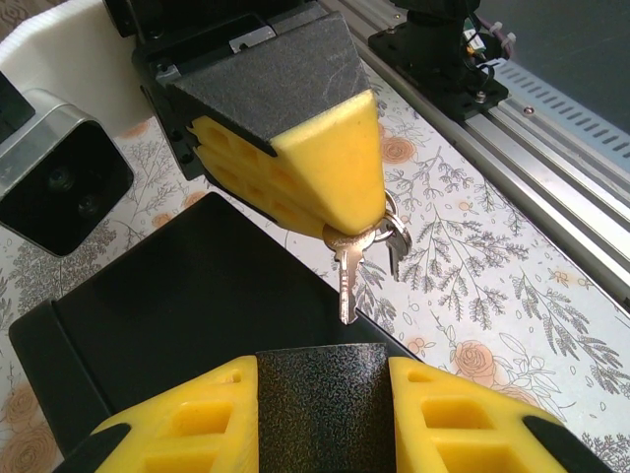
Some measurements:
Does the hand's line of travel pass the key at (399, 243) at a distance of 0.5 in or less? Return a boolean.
false
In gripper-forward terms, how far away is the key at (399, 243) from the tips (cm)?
4
